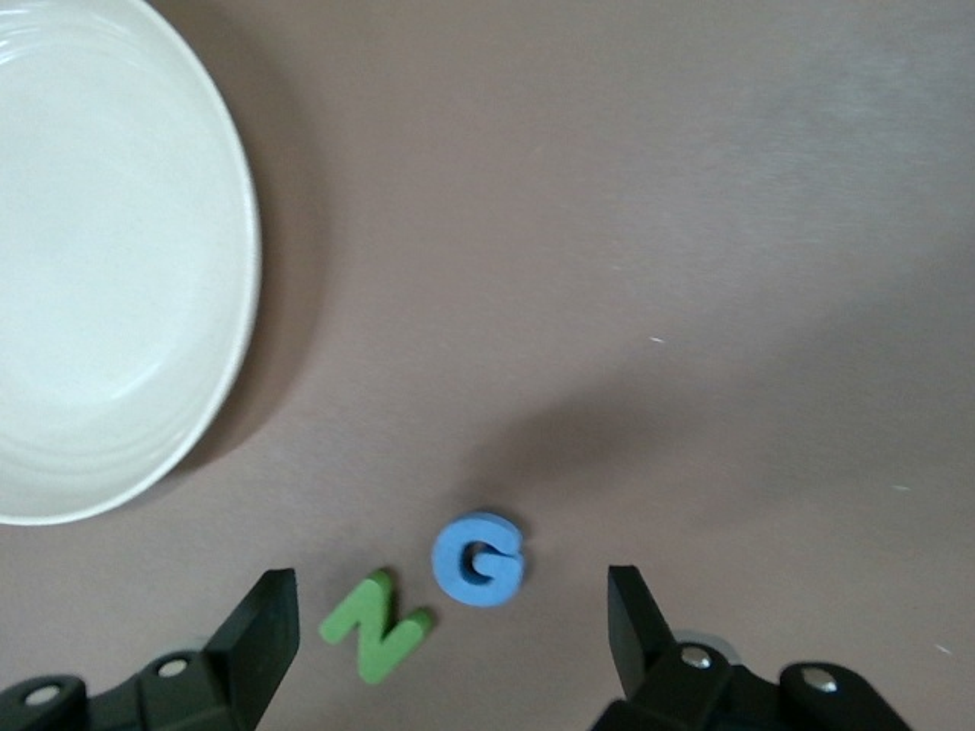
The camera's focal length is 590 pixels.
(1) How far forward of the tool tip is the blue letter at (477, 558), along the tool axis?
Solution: 3.6 cm
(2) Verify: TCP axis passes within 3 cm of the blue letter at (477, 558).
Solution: yep
